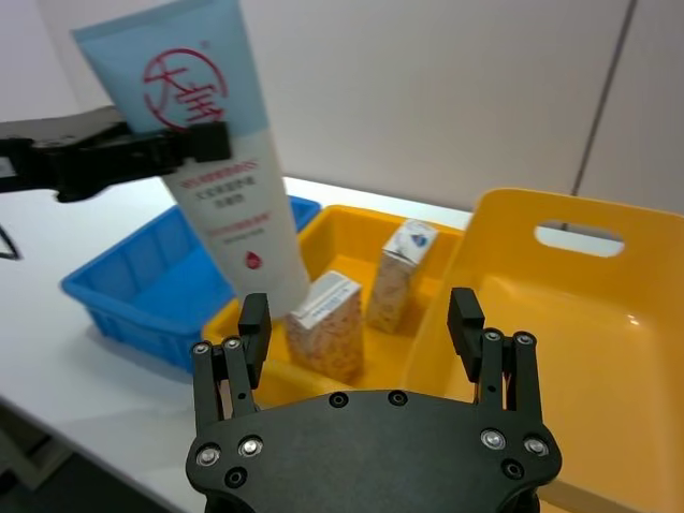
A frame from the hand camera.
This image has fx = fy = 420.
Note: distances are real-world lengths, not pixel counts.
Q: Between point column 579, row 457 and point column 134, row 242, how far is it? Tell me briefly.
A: I get 471 millimeters.
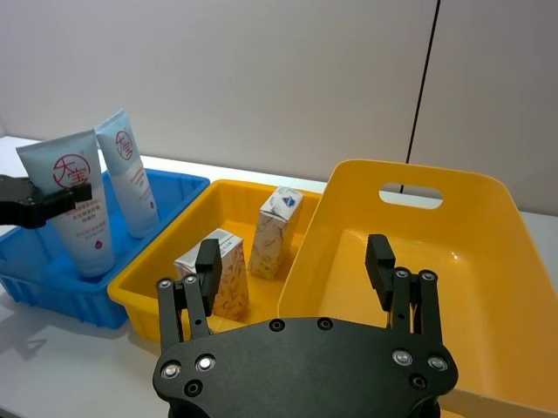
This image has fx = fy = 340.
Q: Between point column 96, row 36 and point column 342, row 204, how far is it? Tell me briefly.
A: I get 521 millimeters.
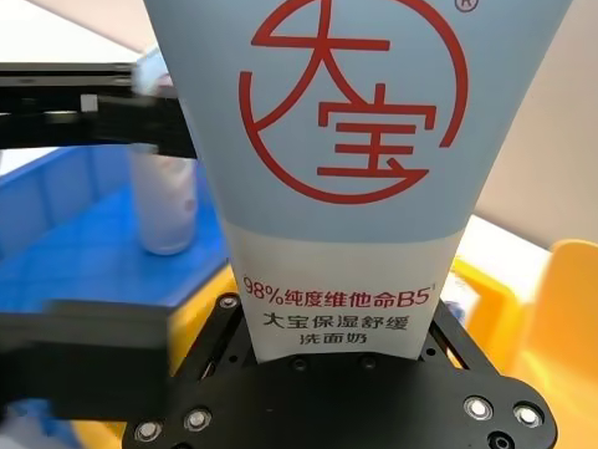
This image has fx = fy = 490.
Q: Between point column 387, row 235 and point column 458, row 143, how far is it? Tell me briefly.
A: I get 22 millimeters.
